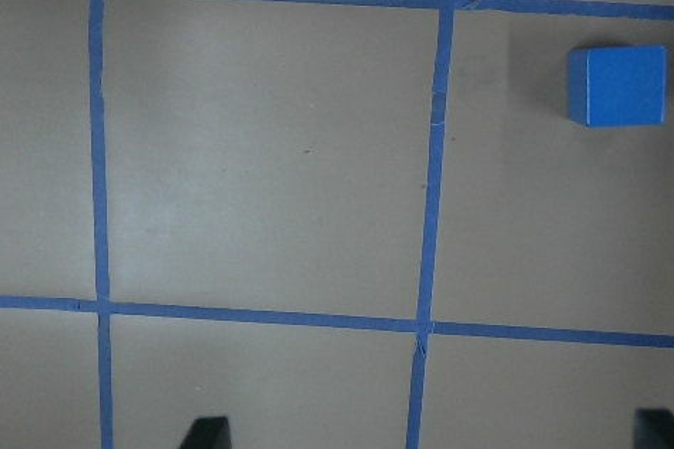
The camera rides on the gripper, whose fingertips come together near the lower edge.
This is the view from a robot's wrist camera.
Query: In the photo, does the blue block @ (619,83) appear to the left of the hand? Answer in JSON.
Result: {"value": false}
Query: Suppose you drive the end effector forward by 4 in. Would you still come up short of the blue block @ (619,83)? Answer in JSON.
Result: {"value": true}
